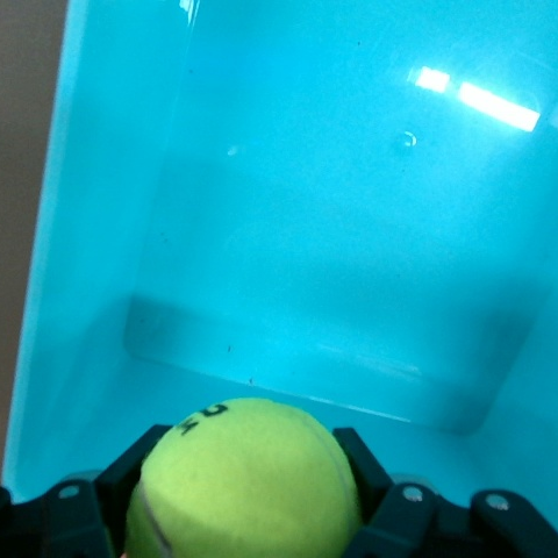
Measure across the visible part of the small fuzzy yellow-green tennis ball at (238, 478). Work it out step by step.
Physical size ≈ 5.4 cm
Opposite edges: (141, 478), (352, 478)
Size in pixels = 352 − 141 = 211 px
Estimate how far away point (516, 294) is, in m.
0.25
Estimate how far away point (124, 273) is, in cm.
21.3
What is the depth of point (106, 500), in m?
0.11
